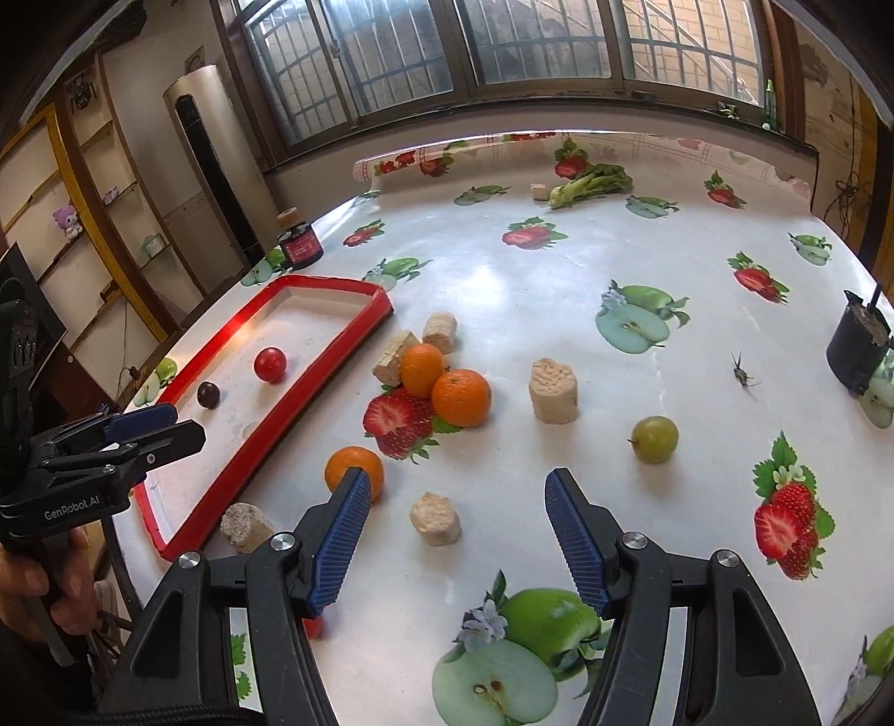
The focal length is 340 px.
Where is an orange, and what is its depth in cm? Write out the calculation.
Location: (461, 394)
Edge pixels: (431, 398), (490, 398)
Span in the image = 490 - 431 = 59 px
True span: about 3.6 cm
Depth = focal length * true span / span in the image = 340 * 3.6 / 59 = 20.7 cm
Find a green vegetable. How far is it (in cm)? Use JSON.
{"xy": [603, 177], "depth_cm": 39.8}
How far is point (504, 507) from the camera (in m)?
0.18
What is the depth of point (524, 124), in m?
1.01
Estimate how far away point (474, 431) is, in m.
0.21
